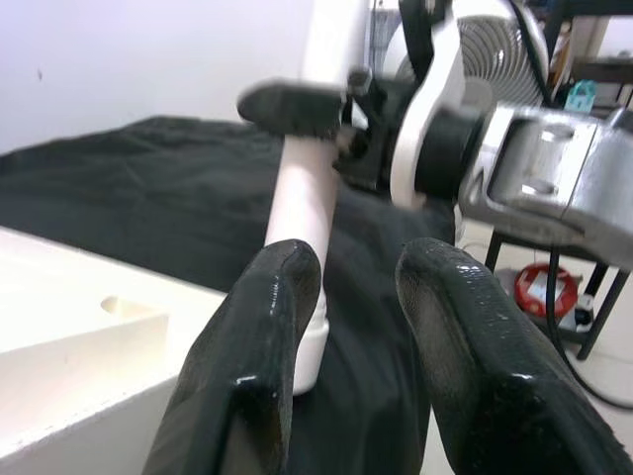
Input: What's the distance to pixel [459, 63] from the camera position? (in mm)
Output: Approximately 199 mm.
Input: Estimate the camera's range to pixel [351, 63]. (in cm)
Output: About 22 cm.
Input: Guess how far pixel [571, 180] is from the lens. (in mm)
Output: Depth: 166 mm.
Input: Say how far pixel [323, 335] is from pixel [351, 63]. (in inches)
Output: I'd say 6 in.
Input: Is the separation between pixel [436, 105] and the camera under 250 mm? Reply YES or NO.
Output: YES
